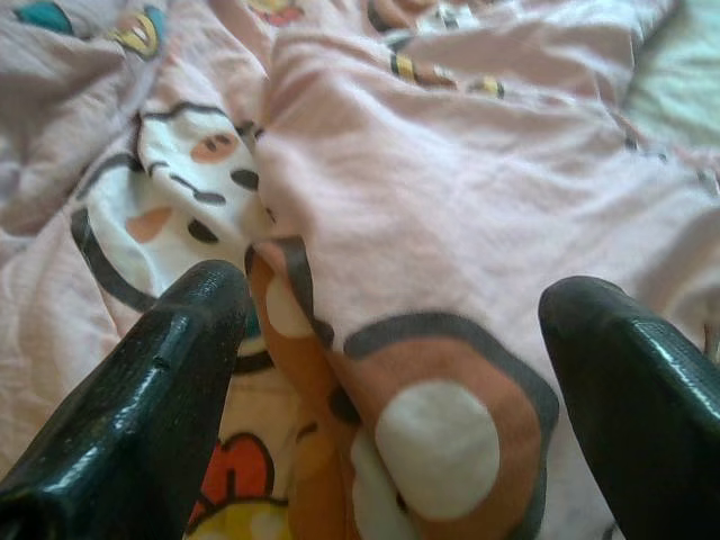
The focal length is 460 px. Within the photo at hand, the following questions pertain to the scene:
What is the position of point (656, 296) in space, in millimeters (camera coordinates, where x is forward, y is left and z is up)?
(186, -126, -11)

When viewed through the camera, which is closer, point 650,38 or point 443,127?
point 443,127

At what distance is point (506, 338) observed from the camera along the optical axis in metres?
0.158

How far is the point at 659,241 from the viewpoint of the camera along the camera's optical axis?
0.644 feet

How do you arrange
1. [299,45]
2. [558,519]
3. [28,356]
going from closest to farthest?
[558,519], [28,356], [299,45]

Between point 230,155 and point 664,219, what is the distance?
249 mm

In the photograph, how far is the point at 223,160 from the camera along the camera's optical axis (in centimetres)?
29.3

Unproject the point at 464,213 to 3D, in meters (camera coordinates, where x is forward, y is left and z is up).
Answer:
(0.190, -0.045, 0.024)

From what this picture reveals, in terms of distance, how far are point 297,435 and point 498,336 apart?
8.6cm

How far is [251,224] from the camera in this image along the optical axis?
0.837 feet

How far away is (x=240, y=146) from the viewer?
0.303m

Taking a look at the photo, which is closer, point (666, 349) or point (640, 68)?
point (666, 349)

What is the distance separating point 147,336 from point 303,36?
11.18 inches

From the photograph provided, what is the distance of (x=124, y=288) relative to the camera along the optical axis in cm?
22.6

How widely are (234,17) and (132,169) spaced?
0.796ft

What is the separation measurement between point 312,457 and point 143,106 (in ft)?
0.870

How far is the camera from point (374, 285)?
0.530 ft

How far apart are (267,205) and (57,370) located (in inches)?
4.74

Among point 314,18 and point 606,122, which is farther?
point 314,18

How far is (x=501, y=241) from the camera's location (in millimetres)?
185

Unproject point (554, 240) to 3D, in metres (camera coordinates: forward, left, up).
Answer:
(0.192, -0.084, 0.013)

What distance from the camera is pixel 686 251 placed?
198 millimetres

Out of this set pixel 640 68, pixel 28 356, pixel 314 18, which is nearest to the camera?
pixel 28 356
